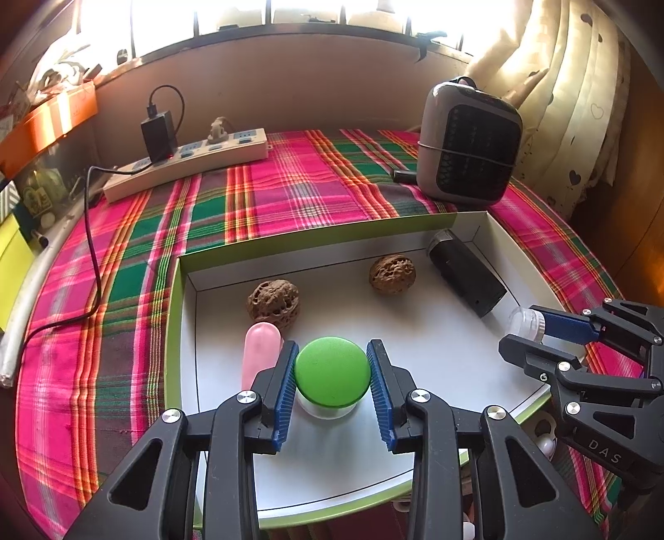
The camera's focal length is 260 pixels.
Query: Please determine whether the white tray @ (379, 467) is closer to the camera than pixel (138, 265). Reply YES or NO.
Result: YES
Query: What is the distance between the camera and the pink tube @ (259, 349), in cm? Number only.
Result: 11.3
Query: is the camera less than 20 centimetres away from the green-lidded jar @ (332, 372)
Reply YES or NO.
Result: YES
Query: Could you estimate how much farther pixel (502, 94) is from the camera than pixel (240, 141), in cm? Number only.
Result: 5.0
Query: What is the true 3D distance from pixel (152, 233) to pixel (138, 265), in cm? Number only.
Result: 4.4
